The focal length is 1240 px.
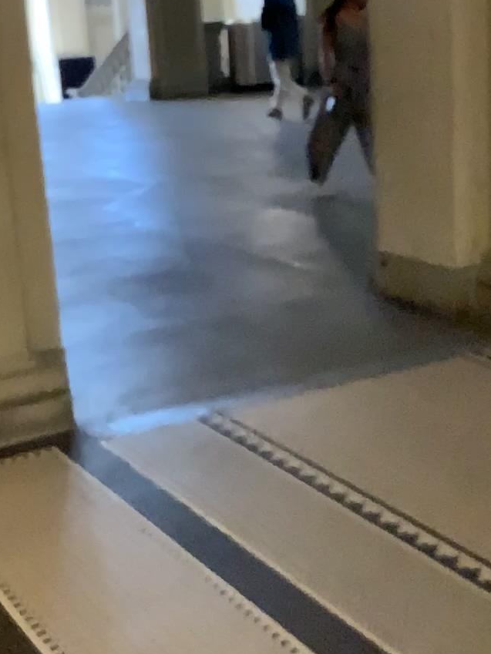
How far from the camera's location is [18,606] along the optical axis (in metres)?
2.90

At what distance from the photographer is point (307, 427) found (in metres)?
4.00

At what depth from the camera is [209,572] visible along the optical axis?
303 centimetres

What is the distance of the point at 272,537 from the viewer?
321cm

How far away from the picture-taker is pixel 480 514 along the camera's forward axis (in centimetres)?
325

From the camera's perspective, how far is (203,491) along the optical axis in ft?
11.7

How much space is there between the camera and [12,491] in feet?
11.9

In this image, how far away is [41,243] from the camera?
4206 mm
